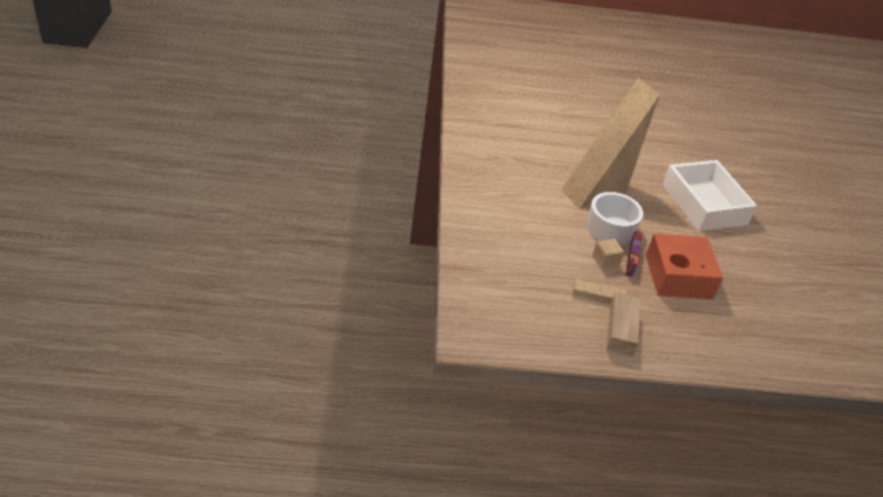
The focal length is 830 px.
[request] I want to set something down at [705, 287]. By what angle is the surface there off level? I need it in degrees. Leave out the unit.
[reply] 90
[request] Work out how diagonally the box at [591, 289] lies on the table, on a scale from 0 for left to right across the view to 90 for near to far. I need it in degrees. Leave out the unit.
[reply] 12
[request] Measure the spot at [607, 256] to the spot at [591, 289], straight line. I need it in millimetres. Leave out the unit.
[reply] 60
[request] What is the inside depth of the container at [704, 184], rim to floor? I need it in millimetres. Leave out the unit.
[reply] 32
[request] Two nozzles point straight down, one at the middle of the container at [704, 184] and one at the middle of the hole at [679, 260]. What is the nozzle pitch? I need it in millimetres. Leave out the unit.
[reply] 205
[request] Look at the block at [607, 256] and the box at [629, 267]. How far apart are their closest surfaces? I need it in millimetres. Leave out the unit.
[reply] 9
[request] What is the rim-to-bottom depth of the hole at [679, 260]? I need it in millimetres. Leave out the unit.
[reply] 20
